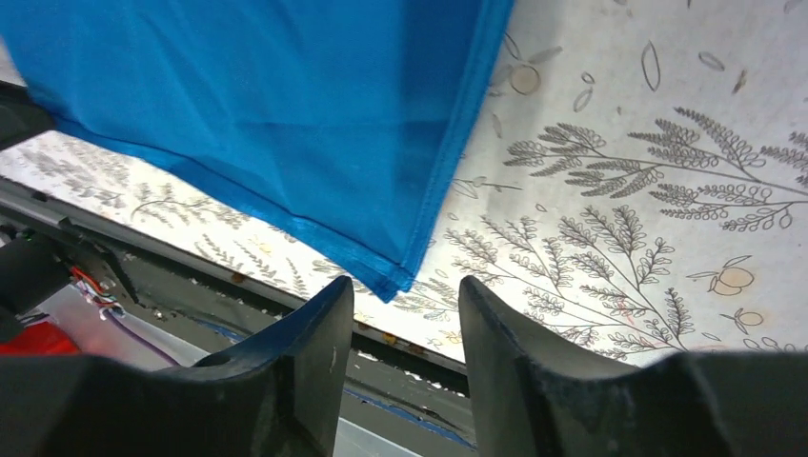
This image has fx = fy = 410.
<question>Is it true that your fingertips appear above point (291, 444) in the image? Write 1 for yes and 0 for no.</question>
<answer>1</answer>
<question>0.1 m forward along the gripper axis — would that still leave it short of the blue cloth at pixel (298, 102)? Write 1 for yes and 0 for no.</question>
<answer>0</answer>
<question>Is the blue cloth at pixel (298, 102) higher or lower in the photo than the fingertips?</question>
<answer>higher</answer>
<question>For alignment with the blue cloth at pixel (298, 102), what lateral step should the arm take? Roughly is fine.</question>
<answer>0.04 m to the left</answer>
